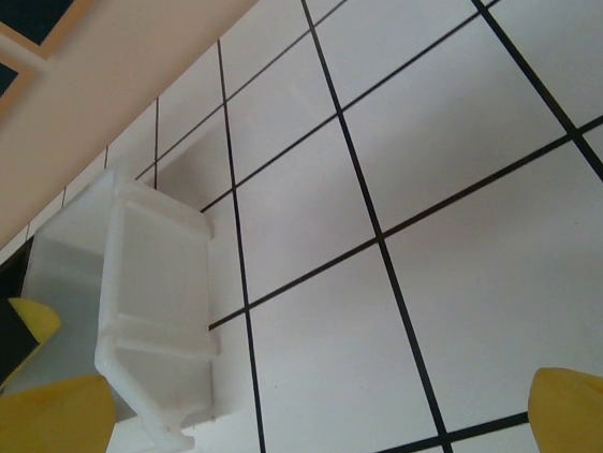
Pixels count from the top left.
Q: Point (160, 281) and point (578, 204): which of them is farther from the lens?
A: point (160, 281)
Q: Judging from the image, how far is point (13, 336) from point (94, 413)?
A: ~21.9 centimetres
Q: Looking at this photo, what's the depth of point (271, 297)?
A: ~25.9 centimetres
